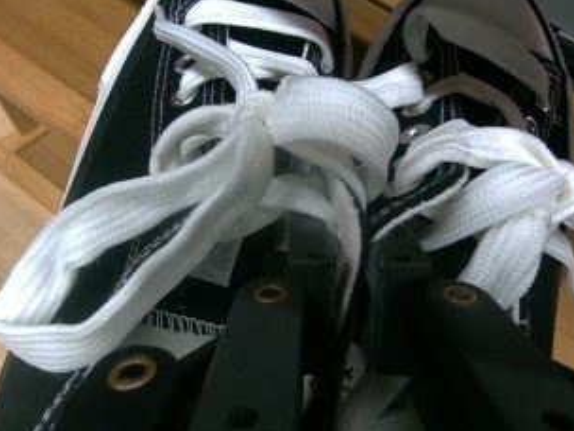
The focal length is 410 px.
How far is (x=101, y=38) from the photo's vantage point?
8.66 inches

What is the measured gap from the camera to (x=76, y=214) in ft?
0.307

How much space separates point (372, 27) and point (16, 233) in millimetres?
326

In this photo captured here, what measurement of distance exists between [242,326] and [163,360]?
13mm

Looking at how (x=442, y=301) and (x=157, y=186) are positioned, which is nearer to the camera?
(x=442, y=301)

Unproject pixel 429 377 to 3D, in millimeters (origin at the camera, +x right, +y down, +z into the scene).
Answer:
(25, 29, 72)

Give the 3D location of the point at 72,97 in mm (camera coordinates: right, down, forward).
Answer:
(-100, -55, 193)

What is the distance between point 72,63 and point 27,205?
0.208 m

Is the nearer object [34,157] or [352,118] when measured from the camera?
[352,118]

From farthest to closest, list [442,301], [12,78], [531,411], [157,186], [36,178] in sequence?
[36,178], [12,78], [157,186], [442,301], [531,411]

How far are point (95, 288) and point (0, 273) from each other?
0.953ft

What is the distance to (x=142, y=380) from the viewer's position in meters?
0.059

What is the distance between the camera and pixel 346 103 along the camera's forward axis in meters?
0.086

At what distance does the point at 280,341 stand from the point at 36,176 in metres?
0.378

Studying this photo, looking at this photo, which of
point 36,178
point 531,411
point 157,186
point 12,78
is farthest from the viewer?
point 36,178

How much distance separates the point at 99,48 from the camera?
0.708 ft

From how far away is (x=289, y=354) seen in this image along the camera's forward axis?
0.198 ft

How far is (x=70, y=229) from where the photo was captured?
3.70 inches

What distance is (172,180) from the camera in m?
0.091

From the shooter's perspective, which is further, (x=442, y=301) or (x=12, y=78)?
(x=12, y=78)

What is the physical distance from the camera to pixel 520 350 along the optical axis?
5.9cm

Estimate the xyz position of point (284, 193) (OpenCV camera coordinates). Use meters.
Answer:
(-0.001, -0.005, 0.101)
